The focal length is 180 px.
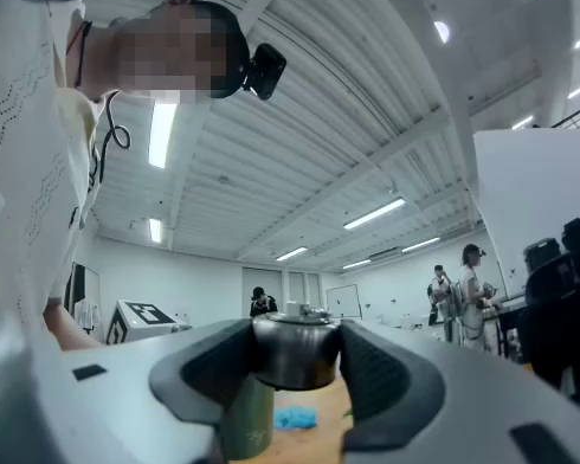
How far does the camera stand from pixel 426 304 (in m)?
3.370

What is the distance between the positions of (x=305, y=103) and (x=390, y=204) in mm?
1751

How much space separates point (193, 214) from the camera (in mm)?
2802

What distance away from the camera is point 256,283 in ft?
14.542

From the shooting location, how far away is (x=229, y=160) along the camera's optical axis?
6.171 feet

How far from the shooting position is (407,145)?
1549mm

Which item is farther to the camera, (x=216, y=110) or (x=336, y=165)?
(x=336, y=165)

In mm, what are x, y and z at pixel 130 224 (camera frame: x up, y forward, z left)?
(132, 2855, 3118)

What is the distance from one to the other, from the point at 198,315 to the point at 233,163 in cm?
334.9

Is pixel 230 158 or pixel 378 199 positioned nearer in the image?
pixel 230 158

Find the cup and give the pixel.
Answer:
(246, 417)

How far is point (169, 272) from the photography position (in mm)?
3521

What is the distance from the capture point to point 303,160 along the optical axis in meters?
1.959

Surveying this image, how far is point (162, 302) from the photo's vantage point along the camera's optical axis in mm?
3224

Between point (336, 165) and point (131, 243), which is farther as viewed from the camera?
point (131, 243)

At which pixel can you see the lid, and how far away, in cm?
[296, 354], 7.1 cm

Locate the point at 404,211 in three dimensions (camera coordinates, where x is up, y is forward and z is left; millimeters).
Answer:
(381, 2969, -2133)

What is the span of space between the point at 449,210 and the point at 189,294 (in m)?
5.840

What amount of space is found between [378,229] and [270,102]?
2997 mm
